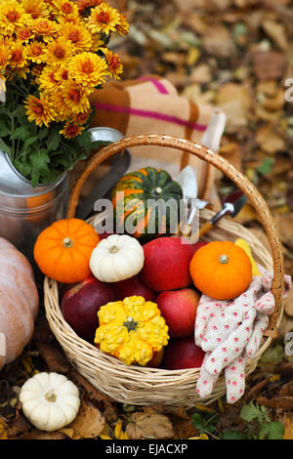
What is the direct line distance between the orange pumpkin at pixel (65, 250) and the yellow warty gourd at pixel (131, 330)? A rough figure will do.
Roughly 15 cm.
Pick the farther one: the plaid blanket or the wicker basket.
The plaid blanket.
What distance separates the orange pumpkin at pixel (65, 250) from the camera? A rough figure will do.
Roughly 99 cm.
